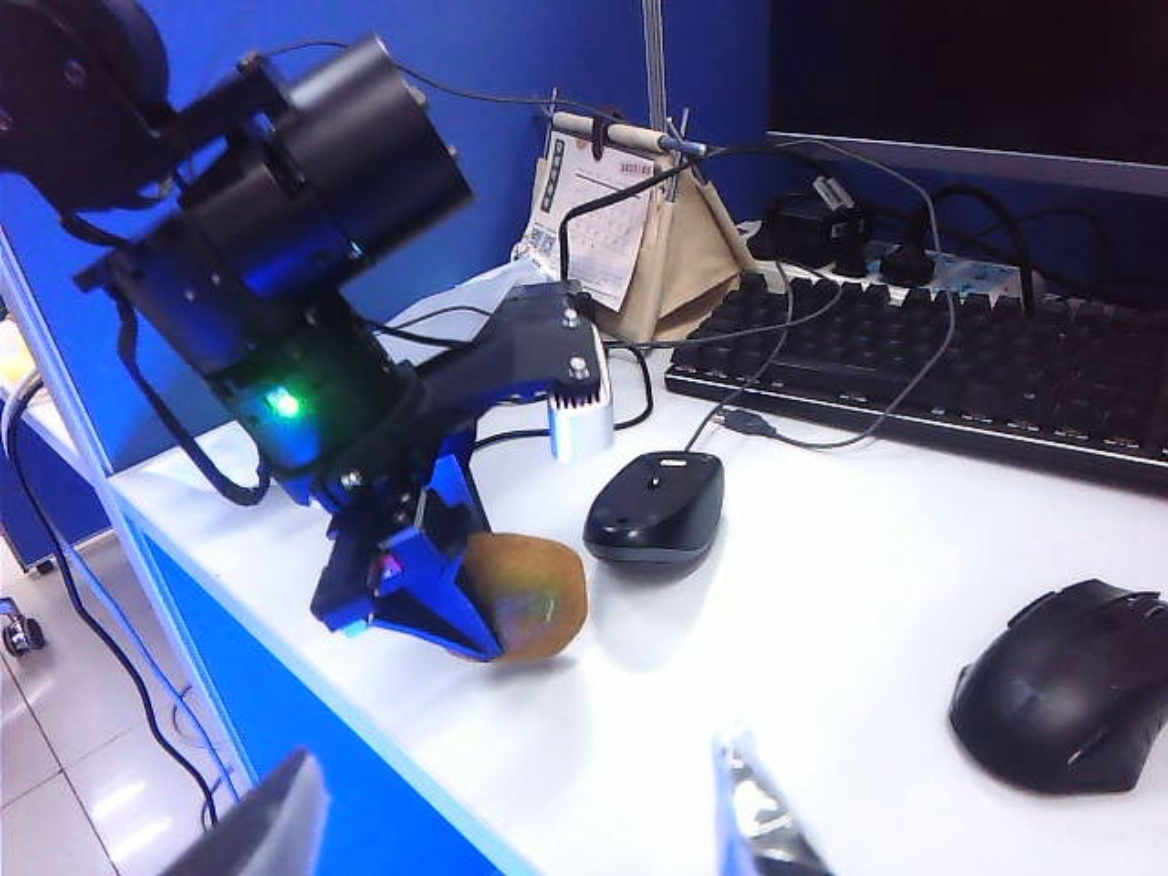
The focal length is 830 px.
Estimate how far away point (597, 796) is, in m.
0.320
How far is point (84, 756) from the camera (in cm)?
128.9
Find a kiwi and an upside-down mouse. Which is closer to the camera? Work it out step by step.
Kiwi: at (531, 597), depth ≈ 33.7 cm
Upside-down mouse: at (657, 506), depth ≈ 40.2 cm
Comparison: 33.7 < 40.2
Answer: kiwi
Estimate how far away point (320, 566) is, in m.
0.457
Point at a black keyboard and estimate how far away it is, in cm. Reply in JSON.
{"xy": [949, 376], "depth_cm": 48.7}
